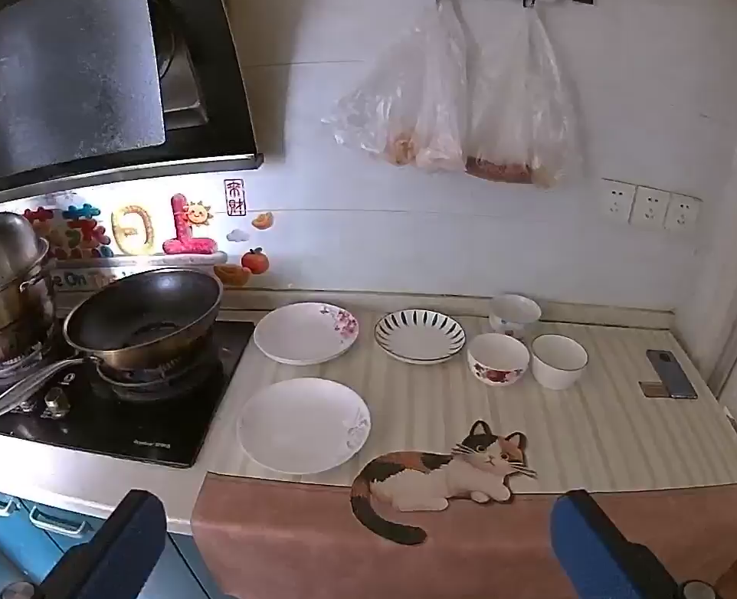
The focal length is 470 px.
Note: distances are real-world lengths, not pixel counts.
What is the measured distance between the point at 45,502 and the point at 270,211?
63.9cm

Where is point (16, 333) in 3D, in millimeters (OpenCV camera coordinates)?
(-606, 40, 647)

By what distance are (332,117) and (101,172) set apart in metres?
0.419

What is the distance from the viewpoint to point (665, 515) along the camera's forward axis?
536mm

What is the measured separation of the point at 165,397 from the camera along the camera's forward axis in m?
0.693

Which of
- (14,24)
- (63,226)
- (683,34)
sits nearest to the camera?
(14,24)

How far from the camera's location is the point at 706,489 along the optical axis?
0.568m

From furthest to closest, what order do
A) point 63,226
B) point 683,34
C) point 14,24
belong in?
point 63,226, point 683,34, point 14,24

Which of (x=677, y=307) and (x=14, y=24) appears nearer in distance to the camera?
(x=14, y=24)

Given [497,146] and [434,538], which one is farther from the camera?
[497,146]

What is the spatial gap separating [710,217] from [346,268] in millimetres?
827

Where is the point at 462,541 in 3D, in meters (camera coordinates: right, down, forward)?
(0.118, 0.295, 0.518)

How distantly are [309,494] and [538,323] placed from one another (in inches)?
24.54

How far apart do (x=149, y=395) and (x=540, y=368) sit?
2.163 feet

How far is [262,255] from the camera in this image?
917mm

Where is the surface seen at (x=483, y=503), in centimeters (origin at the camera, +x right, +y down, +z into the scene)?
(15.3, 26.5, 56.6)

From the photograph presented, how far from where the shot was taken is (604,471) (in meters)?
0.615

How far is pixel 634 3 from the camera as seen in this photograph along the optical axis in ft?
2.121

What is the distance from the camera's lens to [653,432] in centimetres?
68.2

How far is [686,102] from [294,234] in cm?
84.9

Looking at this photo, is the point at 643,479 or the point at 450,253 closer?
the point at 643,479

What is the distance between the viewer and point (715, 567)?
54.6cm

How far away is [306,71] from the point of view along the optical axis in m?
0.747
